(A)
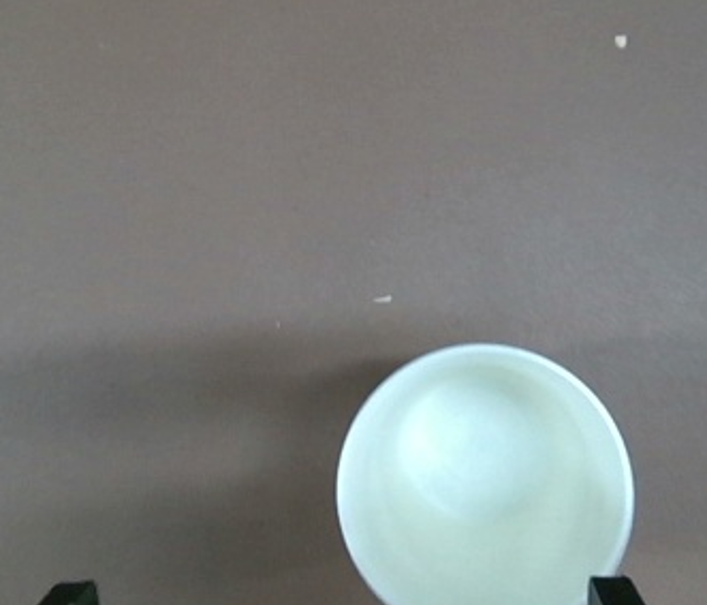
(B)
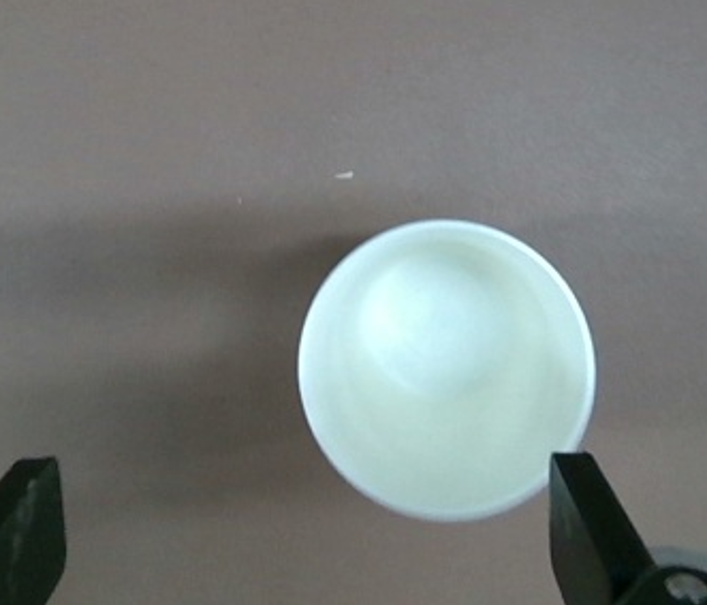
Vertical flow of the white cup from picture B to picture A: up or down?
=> down
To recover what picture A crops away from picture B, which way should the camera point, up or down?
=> down
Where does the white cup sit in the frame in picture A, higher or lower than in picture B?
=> lower
